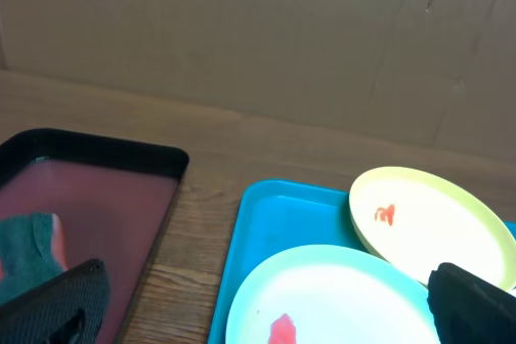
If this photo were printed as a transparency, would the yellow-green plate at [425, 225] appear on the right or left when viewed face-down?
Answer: Left
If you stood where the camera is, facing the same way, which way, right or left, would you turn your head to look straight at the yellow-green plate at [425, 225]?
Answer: Right
